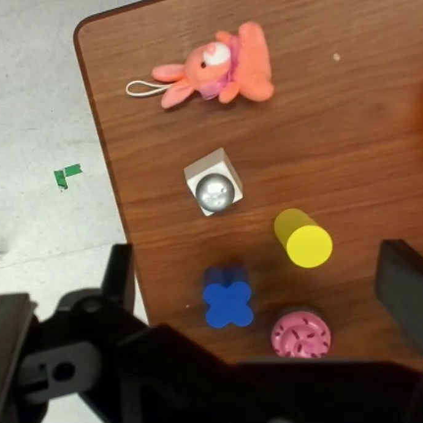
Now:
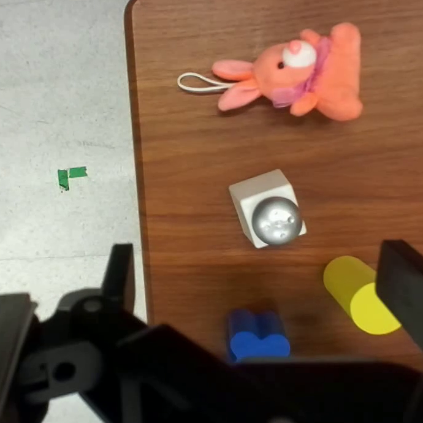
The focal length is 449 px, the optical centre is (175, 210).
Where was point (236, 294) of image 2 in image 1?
[207, 255]
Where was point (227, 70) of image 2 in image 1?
[163, 74]
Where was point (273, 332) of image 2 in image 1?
[235, 280]
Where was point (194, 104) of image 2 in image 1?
[143, 106]
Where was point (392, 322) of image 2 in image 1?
[320, 255]
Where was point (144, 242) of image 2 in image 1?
[125, 226]
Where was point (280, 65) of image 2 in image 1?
[203, 64]
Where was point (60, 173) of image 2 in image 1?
[57, 173]
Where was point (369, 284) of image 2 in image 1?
[297, 229]
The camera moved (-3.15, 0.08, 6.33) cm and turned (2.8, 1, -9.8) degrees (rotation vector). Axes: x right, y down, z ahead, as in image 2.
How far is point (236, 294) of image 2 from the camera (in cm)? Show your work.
Match in image 1: (207, 255)
Lens distortion: small
With the camera's turn undone = (207, 255) rotated by (-2.8, -1, 9.8) degrees = (189, 281)
Shift in x = 189 - 236 = -47 px
Pixels from centre = 189 - 175 = 14 px
Depth = (focal length × move right - pixels from centre × move ahead) / shift = (449 × (-3.15) - 14 × 6.33) / (-47) = (-1414.35 - 88.62) / (-47) = -1502.97 / (-47) = 32.0 cm
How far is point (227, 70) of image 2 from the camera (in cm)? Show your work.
Match in image 1: (163, 74)
Lens distortion: small
With the camera's turn undone = (163, 74) rotated by (-2.8, -1, 9.8) degrees = (177, 97)
Shift in x = 177 - 227 = -50 px
Pixels from centre = 177 - 175 = 2 px
Depth = (focal length × move right - pixels from centre × move ahead) / shift = (449 × (-3.15) - 2 × 6.33) / (-50) = (-1414.35 - 12.66) / (-50) = -1427.01 / (-50) = 28.5 cm
